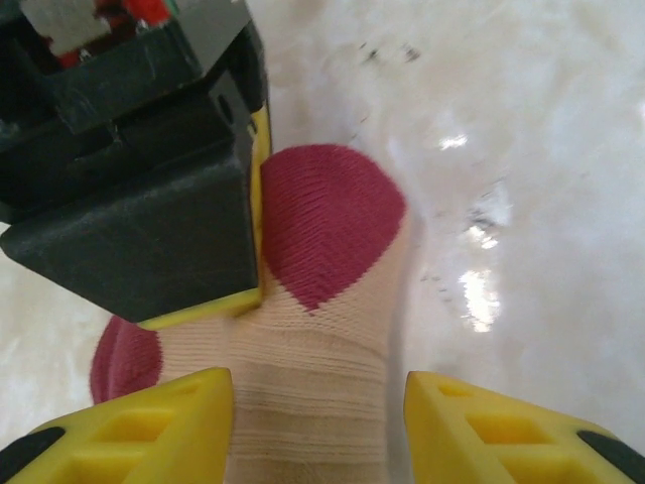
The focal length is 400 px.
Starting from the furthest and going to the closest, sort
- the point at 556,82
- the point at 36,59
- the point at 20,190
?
the point at 556,82 > the point at 20,190 > the point at 36,59

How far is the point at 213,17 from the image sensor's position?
0.237ft

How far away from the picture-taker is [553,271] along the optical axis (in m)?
0.118

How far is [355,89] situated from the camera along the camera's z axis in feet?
0.534

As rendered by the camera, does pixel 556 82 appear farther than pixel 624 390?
Yes

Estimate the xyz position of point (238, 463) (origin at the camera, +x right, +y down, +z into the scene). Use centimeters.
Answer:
(-1.9, 5.4, 9.7)

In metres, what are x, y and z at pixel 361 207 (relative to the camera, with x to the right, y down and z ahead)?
(0.013, -0.011, 0.110)

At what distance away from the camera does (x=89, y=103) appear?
0.062 meters

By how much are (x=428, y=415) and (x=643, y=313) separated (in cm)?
7.5

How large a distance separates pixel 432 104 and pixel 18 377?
252mm

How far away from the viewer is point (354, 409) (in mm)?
103

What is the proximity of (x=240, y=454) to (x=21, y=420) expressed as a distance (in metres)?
0.179

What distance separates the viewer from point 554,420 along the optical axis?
0.219ft

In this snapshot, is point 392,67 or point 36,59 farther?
point 392,67

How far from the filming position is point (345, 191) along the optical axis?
108mm

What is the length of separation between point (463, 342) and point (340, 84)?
0.371ft

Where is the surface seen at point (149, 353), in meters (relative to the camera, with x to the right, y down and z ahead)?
(-0.065, 0.043, 0.155)

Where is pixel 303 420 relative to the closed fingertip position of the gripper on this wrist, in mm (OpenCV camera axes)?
(-4, 10, 5)

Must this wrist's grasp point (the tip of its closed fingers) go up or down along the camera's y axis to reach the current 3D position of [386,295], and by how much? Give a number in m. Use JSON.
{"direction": "up", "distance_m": 0.019}

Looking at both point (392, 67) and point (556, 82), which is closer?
point (556, 82)

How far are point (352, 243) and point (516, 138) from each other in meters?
0.071

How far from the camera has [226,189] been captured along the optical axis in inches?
3.11

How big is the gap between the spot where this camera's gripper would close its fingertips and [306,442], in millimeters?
15

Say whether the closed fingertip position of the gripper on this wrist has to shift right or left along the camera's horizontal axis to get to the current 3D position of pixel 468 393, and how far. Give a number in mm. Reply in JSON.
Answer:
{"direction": "right", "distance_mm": 29}

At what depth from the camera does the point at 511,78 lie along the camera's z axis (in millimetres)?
136

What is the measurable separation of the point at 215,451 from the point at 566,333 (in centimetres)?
10.0

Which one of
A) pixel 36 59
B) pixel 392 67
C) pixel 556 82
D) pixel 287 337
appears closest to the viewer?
pixel 36 59
